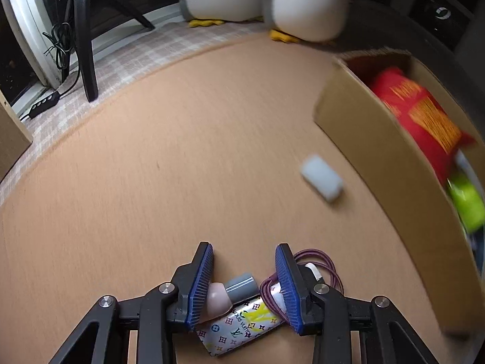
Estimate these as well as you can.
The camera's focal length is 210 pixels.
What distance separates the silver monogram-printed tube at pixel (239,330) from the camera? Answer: 98 mm
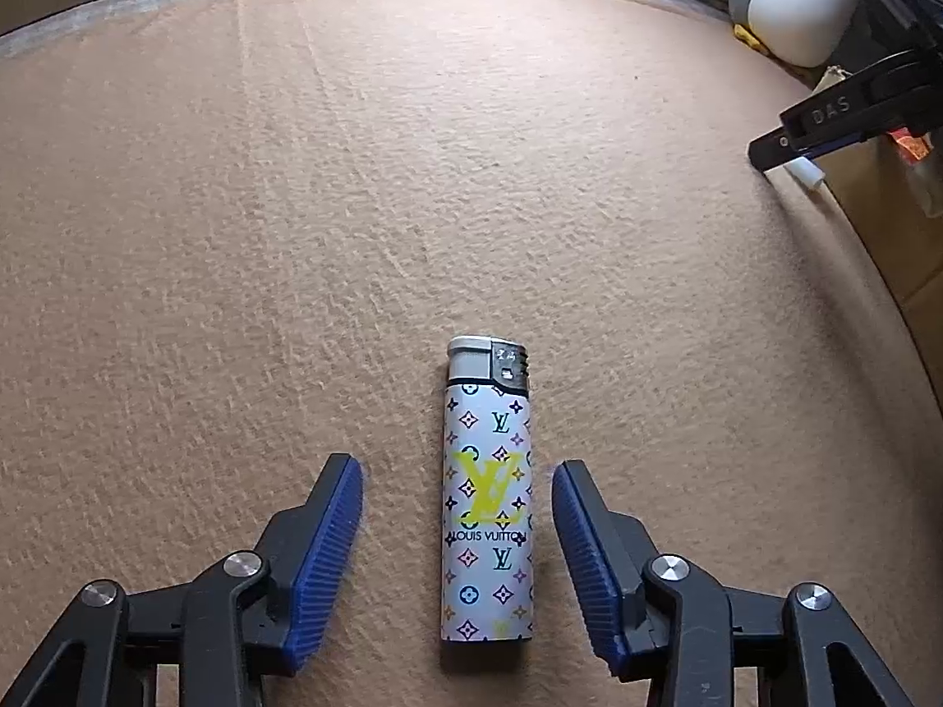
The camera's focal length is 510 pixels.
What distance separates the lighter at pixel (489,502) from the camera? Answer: 117 mm
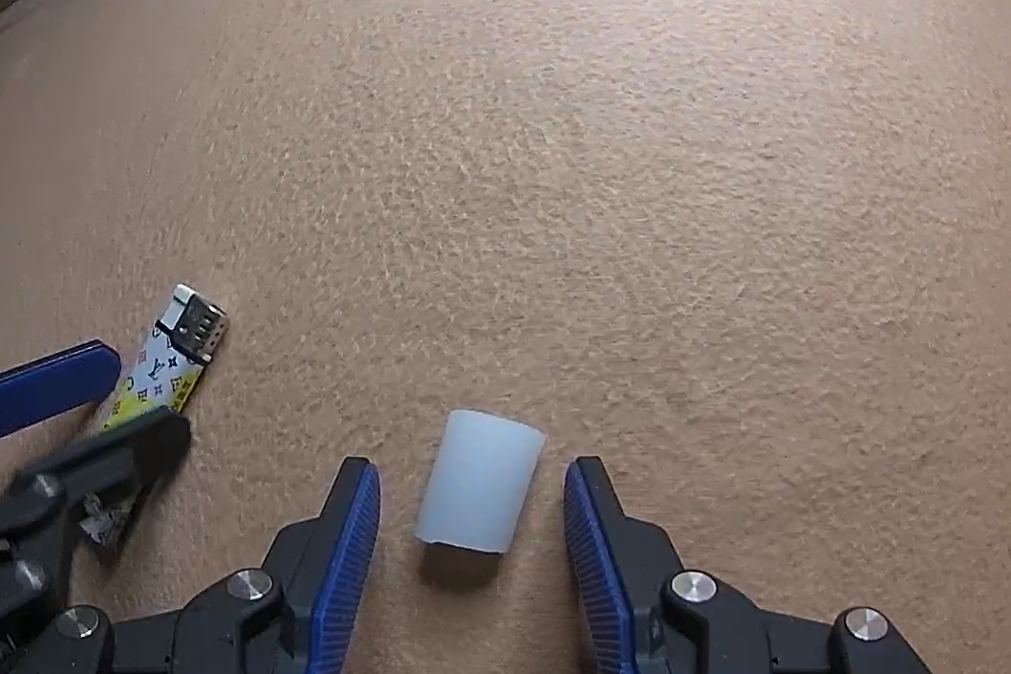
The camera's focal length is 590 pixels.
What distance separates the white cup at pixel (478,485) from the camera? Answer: 116 mm
